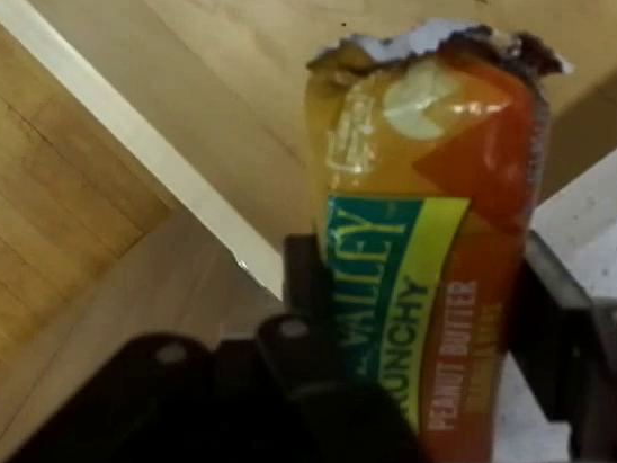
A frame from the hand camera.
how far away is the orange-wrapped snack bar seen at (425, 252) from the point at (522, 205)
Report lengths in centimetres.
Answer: 1.9 centimetres
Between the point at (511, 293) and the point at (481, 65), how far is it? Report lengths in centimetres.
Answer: 4.3 centimetres
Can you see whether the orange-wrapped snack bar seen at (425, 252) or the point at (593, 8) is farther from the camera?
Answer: The point at (593, 8)
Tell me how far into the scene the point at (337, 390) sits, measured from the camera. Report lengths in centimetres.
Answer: 10.4 centimetres
